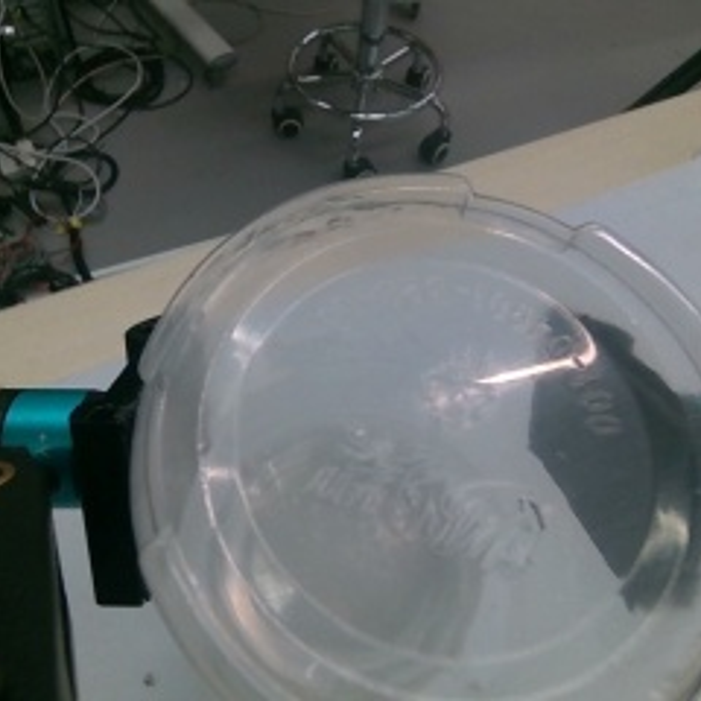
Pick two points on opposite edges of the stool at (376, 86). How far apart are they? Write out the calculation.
Real size ≈ 36.3 cm
Endpoints: (275, 101), (440, 77)
Apparent size = sqrt((440 - 275)^2 + (101 - 77)^2) = 167 px
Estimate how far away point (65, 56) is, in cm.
140.9
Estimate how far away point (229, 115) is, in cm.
141.6
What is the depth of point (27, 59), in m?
1.365
